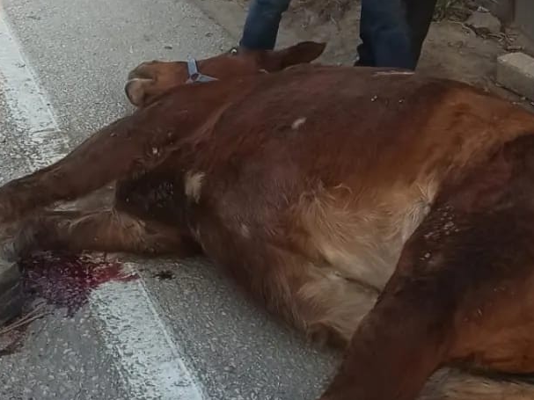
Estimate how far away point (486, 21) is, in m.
5.418
